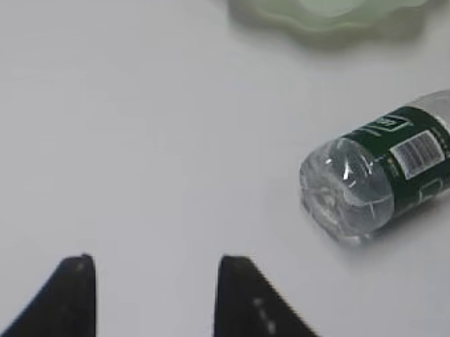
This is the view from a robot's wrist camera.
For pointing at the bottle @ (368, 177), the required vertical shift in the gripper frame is down.
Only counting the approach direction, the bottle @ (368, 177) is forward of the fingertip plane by 25 cm.
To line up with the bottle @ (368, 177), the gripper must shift right.
